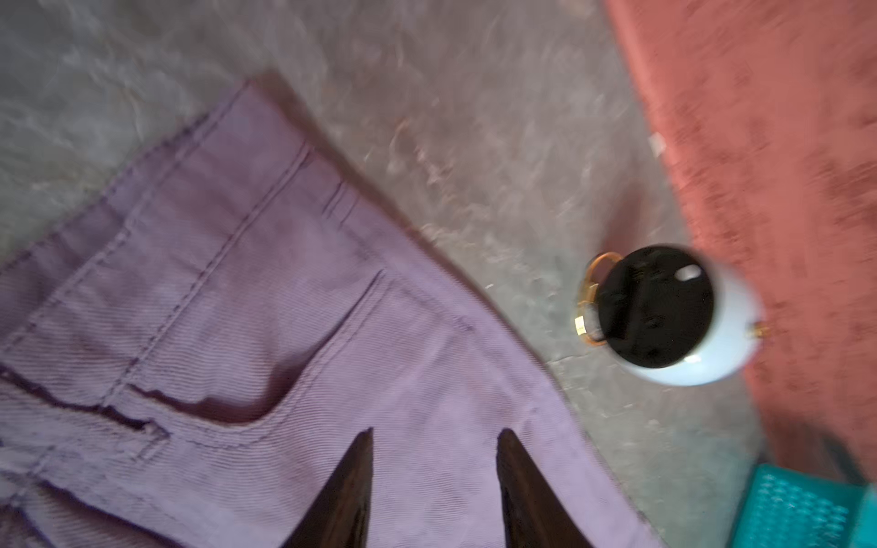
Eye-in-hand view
Could you work out how far sideways the hand must move to line up with the purple cloth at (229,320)? No need to be exact. Spell it out.
nine centimetres left

How far past the fingertips, in the pointing direction, is the purple cloth? No need to be exact. Spell it out.
six centimetres

